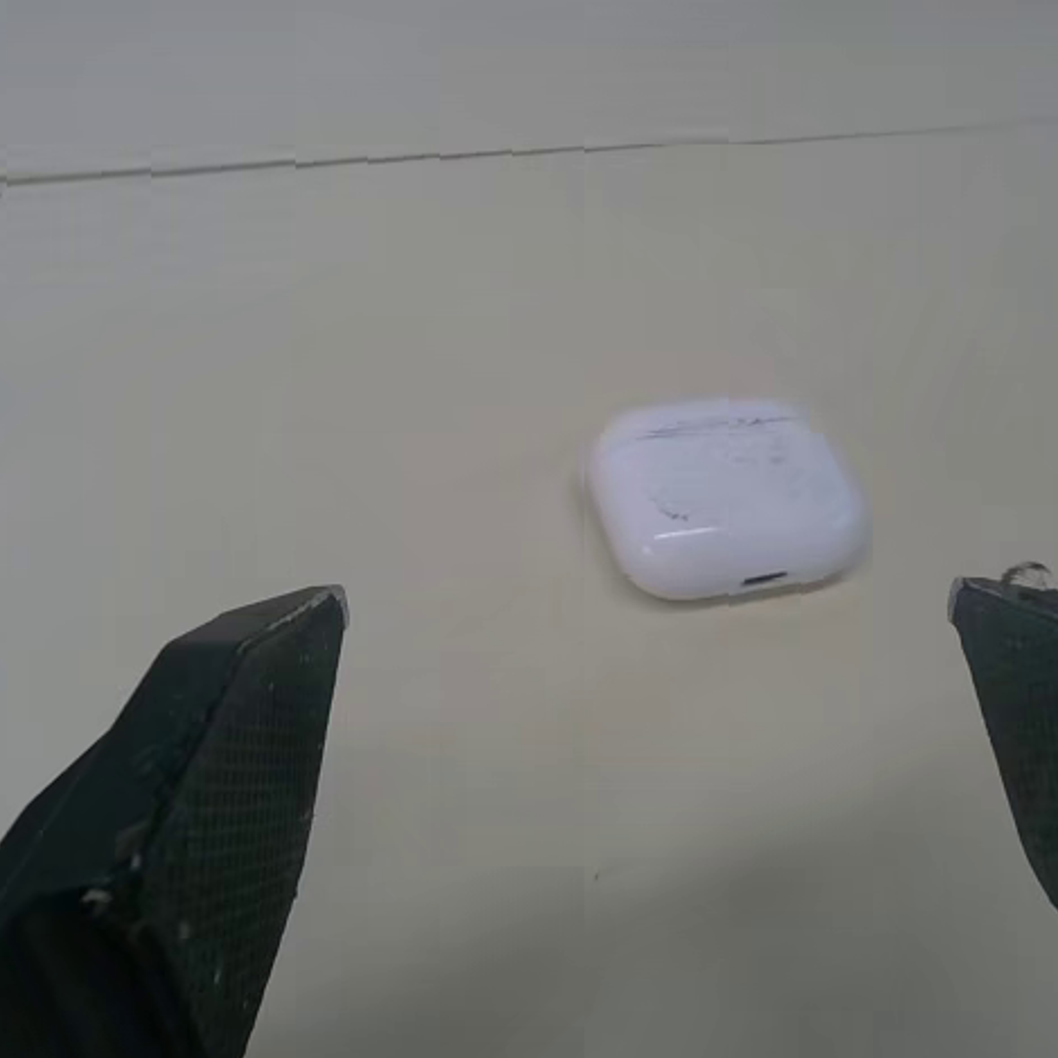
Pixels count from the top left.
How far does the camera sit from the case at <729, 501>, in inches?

6.2 in

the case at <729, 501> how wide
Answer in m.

0.048 m

